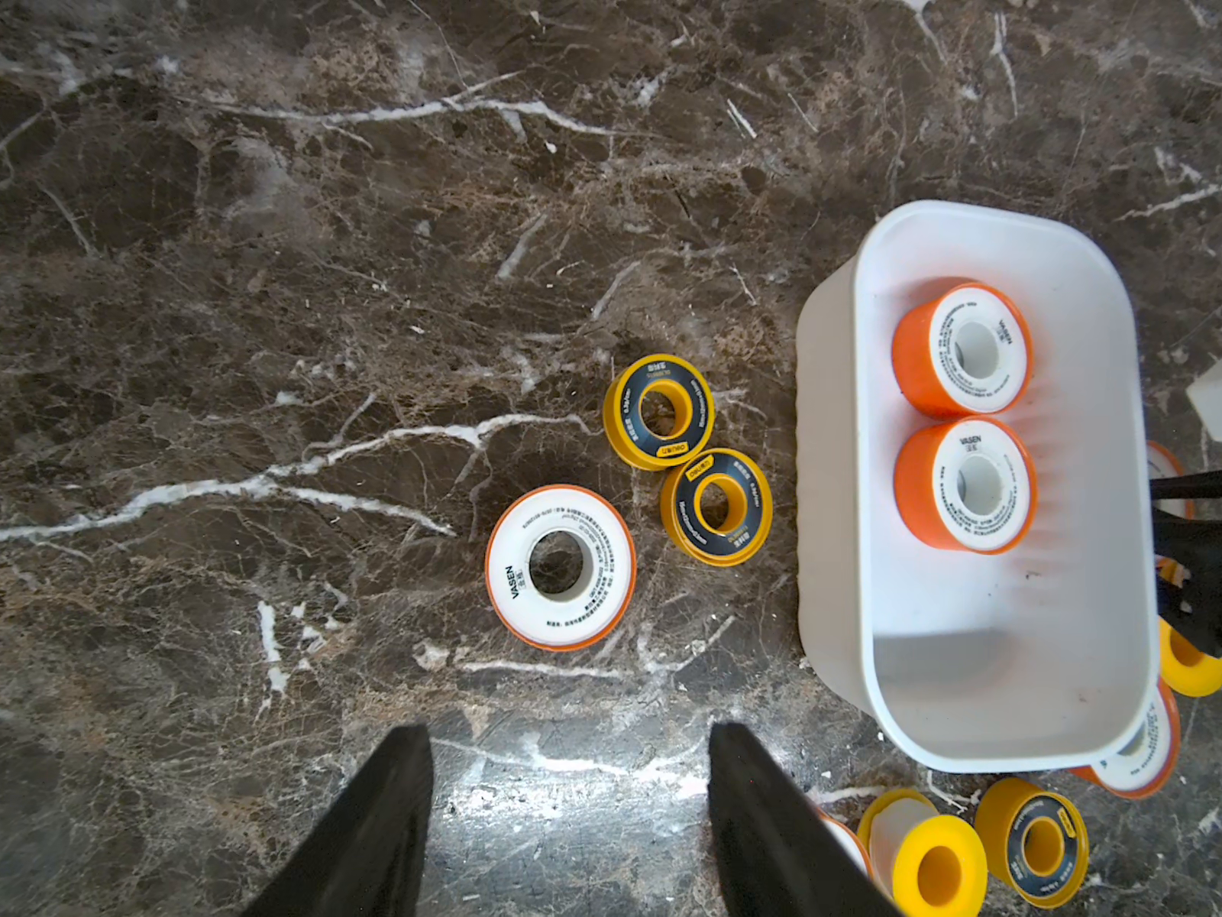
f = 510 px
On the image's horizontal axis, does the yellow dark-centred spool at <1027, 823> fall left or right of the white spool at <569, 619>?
right
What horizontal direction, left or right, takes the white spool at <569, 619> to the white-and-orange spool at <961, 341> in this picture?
right
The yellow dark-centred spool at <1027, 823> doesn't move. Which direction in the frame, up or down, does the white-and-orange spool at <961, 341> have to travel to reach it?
down
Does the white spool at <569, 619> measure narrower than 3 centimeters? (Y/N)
N
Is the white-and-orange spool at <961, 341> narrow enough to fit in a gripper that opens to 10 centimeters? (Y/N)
Y
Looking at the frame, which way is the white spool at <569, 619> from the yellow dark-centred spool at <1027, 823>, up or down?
up
